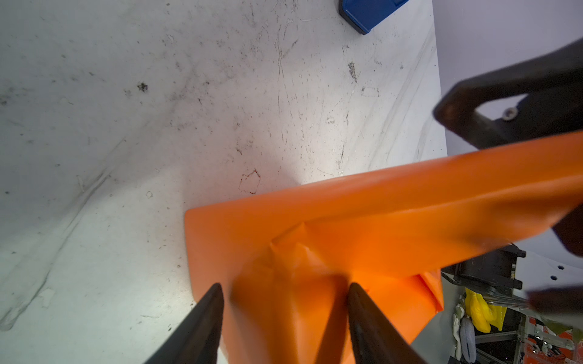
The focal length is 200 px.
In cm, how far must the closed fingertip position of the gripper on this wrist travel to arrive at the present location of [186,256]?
11.2

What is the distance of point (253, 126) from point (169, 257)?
128 mm

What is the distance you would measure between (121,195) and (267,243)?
0.128 metres

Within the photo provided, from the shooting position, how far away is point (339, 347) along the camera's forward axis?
8.2cm

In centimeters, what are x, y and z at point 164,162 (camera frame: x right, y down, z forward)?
(-9.4, -1.2, 15.8)

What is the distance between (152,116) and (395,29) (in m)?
0.410

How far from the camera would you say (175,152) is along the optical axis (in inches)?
6.38

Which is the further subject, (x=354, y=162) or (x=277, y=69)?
(x=354, y=162)

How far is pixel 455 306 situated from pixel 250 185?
79.4 centimetres

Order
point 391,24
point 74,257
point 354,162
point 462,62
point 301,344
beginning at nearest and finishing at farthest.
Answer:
1. point 301,344
2. point 74,257
3. point 354,162
4. point 391,24
5. point 462,62

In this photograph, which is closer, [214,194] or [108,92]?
[108,92]

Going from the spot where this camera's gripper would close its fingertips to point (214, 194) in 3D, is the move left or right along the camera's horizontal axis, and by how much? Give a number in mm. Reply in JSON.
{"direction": "left", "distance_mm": 63}

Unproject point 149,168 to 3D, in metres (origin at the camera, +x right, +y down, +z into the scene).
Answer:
(-0.101, -0.008, 0.152)

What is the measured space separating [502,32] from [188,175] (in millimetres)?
662

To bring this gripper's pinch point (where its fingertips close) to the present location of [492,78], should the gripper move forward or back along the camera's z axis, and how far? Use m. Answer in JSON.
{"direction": "back", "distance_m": 0.021}

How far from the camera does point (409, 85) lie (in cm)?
39.9

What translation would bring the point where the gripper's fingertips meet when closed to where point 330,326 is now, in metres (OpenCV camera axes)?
(0.018, 0.003, -0.014)

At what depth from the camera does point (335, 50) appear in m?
0.268

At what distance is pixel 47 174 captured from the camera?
12.2 centimetres

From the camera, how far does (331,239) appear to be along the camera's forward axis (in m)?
0.075

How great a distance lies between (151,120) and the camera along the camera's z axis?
151mm

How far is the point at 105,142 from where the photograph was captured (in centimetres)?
13.7

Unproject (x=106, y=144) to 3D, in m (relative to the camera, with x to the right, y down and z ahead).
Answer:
(-0.120, -0.022, 0.137)

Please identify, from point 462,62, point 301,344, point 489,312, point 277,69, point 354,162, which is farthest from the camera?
point 489,312

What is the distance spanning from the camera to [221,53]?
0.180 metres

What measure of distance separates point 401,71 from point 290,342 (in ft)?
1.449

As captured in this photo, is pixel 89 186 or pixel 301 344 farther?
pixel 89 186
